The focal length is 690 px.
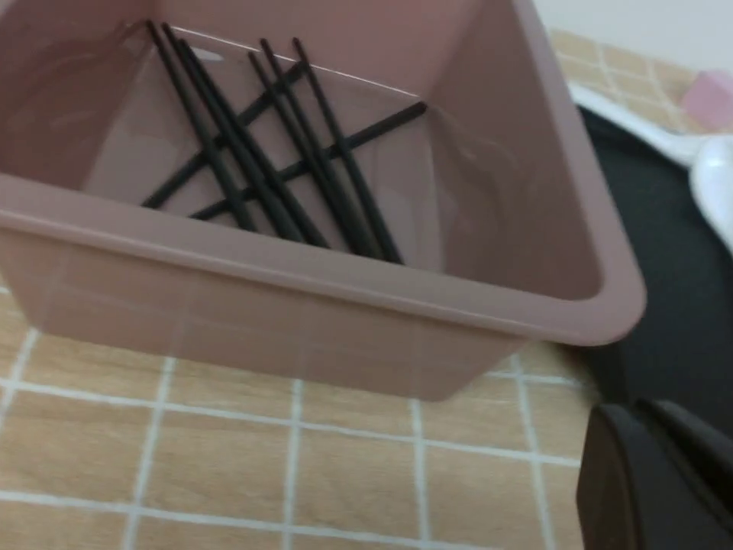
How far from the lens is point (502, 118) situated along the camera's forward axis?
33.6 cm

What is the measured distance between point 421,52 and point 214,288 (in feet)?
0.892

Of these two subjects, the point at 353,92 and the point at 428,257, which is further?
the point at 353,92

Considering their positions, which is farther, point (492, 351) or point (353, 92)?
point (353, 92)

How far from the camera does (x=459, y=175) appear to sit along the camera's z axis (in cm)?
37.0

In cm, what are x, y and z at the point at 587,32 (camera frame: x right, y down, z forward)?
(19.5, -21.4, 61.5)

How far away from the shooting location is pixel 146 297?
8.38 inches

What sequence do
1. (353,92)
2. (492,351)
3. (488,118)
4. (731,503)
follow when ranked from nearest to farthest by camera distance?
(731,503), (492,351), (488,118), (353,92)

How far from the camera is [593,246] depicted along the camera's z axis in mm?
235

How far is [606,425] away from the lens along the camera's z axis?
0.349ft

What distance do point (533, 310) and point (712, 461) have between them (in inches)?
4.14

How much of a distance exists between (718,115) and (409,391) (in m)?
0.425

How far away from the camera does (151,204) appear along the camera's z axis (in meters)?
0.305

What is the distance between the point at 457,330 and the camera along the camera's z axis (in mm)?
216

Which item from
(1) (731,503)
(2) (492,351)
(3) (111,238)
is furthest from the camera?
(2) (492,351)

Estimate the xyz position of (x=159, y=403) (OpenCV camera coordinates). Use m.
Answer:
(-0.072, 0.045, 0.240)

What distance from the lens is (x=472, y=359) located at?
23.6 centimetres

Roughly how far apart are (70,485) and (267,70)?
0.276m

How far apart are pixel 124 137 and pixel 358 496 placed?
0.207 m

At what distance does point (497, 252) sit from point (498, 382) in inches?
2.24

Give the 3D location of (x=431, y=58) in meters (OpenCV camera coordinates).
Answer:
(0.040, -0.133, 0.426)

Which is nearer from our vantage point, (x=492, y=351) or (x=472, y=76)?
(x=492, y=351)

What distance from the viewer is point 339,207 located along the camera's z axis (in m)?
0.340
